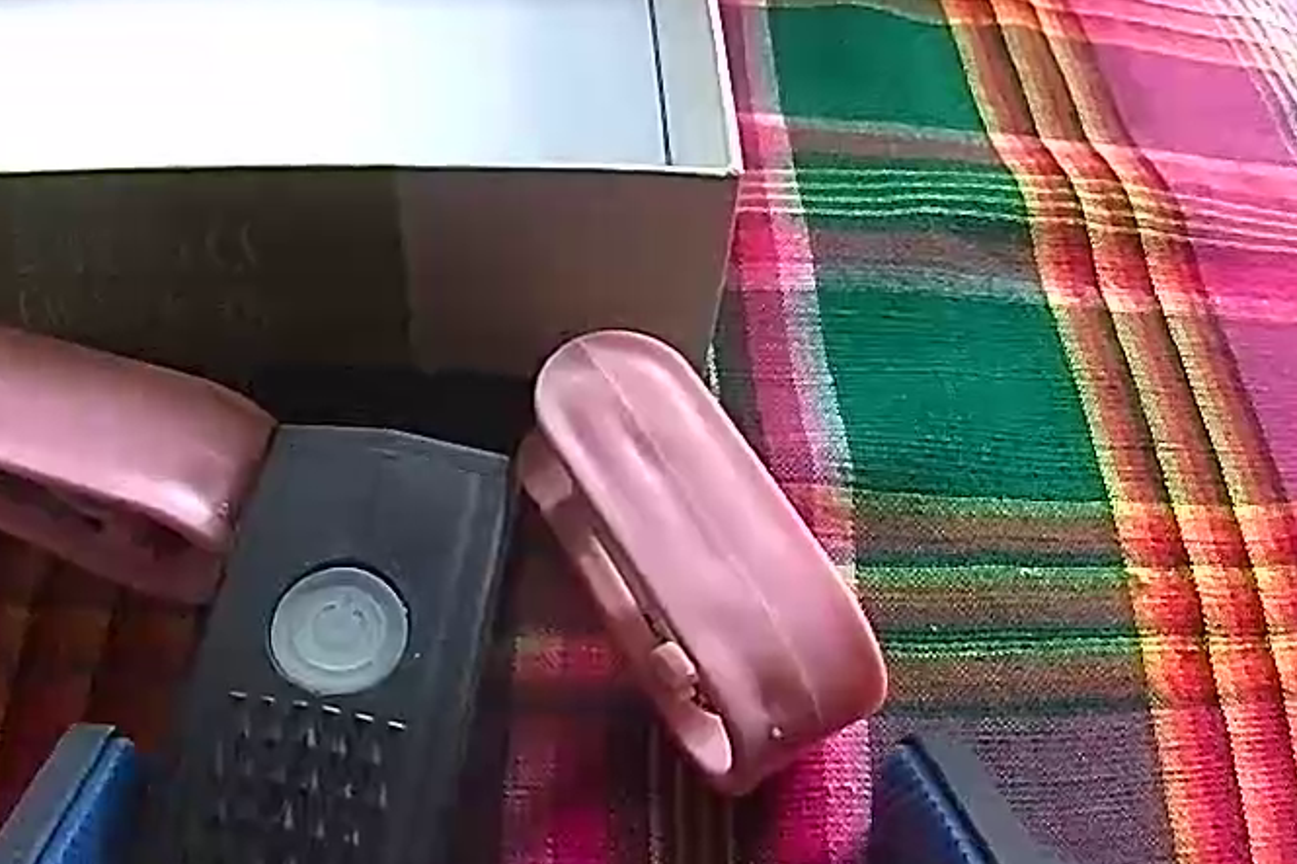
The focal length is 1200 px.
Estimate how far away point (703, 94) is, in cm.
14.8
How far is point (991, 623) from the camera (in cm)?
13.3
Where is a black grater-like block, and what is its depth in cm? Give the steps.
Pixel: (297, 816)
Edges: (178, 718), (460, 790)
Span in pixels = √((460 - 178)² + (790 - 718)²) = 291 px
Real span ≈ 2.6 cm
Distance = focal length × real span / span in pixels = 1200 × 2.6 / 291 = 10.7 cm
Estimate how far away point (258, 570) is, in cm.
11.3
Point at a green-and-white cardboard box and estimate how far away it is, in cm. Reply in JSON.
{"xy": [242, 49], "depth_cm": 20.0}
